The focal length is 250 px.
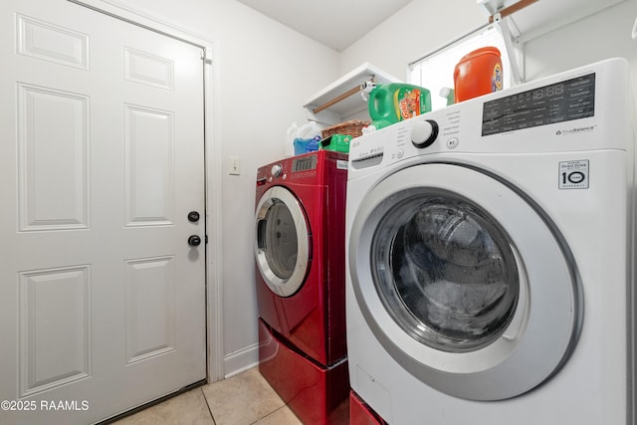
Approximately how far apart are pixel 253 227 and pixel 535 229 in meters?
1.32

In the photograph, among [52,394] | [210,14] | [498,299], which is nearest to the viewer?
[498,299]

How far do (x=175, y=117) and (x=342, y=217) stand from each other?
3.30 ft

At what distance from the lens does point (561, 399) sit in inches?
16.7

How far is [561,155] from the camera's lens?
0.41 metres

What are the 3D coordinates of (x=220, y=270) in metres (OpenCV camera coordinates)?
(-0.54, 0.32, 1.41)

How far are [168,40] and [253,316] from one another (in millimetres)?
1560

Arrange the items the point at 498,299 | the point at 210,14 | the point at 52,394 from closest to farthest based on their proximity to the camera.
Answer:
the point at 498,299, the point at 52,394, the point at 210,14

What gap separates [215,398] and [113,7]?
190 cm

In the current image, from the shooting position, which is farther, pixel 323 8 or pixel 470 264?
pixel 323 8

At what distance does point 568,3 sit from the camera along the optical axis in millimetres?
937

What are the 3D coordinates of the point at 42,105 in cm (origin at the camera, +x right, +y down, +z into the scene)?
(-110, -43, 101)

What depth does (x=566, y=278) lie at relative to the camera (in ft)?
1.34

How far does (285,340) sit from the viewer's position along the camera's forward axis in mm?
1242

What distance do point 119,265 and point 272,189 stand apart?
0.77m

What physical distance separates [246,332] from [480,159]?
1493mm

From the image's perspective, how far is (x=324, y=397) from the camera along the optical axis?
972 mm

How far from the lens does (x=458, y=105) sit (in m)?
0.54

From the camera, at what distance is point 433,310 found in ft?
2.27

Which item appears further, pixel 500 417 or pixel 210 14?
pixel 210 14

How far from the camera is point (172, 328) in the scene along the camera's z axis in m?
1.29

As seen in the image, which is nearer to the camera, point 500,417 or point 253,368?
point 500,417

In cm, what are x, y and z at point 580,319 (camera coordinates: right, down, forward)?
(42, 17, 41)
